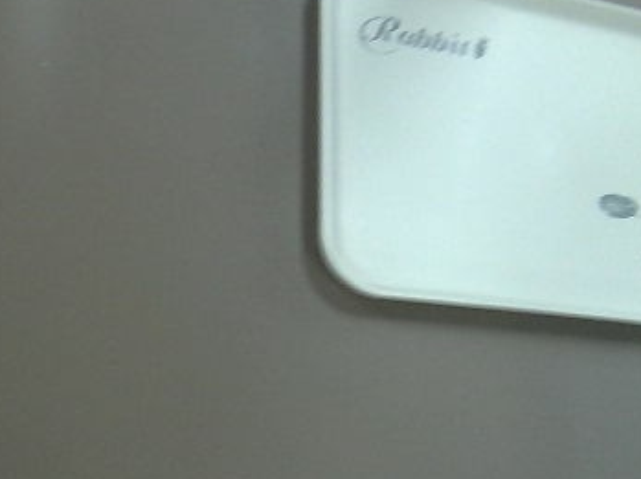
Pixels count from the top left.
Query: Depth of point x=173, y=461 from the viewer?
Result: 39.6 centimeters.
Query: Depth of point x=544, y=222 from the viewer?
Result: 52.7 centimeters.
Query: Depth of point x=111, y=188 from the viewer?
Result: 43.7 centimeters.
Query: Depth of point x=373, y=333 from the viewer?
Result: 46.0 centimeters.
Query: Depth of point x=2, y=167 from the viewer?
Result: 42.0 centimeters.
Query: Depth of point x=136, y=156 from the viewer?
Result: 44.9 centimeters.
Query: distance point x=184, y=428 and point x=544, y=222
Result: 25.5 centimeters.
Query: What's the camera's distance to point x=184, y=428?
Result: 40.3 centimeters.
